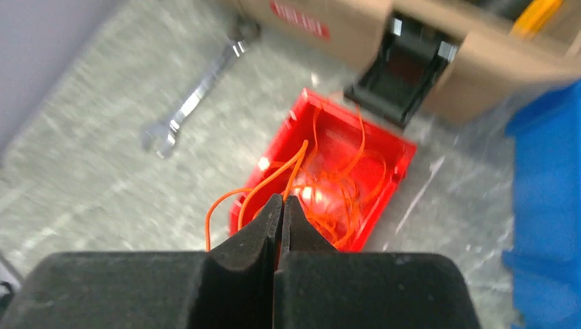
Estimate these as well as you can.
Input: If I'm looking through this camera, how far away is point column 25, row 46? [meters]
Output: 0.414m
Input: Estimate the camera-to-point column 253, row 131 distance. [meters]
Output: 0.377m
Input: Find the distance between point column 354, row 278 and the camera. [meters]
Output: 0.031m
